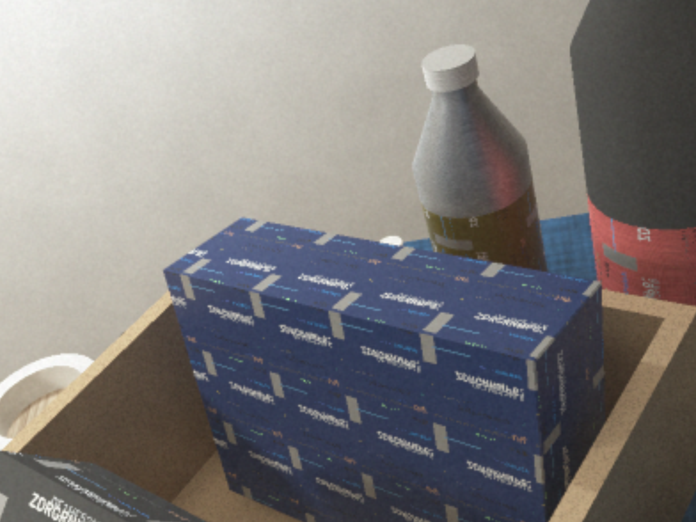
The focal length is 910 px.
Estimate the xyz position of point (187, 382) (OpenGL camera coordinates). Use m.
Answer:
(-0.104, -0.078, -0.581)

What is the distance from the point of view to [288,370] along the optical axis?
1.535 ft

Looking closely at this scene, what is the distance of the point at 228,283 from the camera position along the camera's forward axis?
0.467 meters

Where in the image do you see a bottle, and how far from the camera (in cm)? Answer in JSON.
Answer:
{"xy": [686, 137], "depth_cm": 40.5}

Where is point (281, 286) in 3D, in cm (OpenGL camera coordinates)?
(-3.3, -1.3, -45.4)

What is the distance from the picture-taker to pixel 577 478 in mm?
378

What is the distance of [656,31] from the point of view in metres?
0.389

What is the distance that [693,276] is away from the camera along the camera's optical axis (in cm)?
44.9

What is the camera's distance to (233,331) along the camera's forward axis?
18.92 inches

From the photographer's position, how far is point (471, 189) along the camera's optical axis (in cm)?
52.6

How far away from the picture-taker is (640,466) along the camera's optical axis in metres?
0.410
